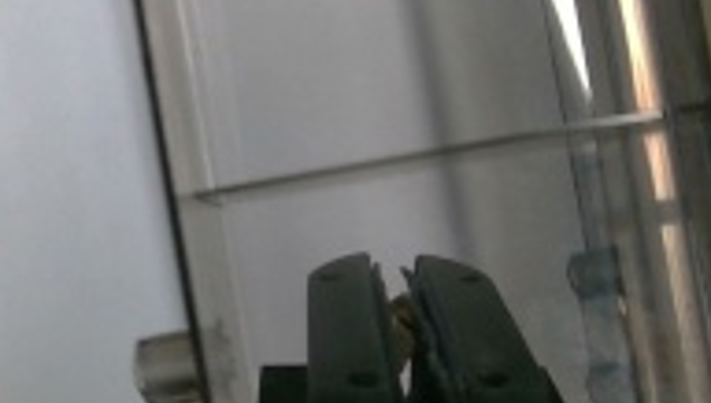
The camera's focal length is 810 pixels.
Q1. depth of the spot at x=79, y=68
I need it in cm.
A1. About 19.7cm.

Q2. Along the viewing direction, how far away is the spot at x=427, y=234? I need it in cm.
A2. Looks like 19.4cm.

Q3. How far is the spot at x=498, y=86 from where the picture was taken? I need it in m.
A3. Roughly 0.196m from the viewpoint.

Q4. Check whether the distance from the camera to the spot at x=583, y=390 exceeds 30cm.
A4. no

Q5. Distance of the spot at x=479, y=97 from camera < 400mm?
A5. yes

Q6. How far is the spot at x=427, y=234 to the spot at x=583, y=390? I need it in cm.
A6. approx 5.2cm

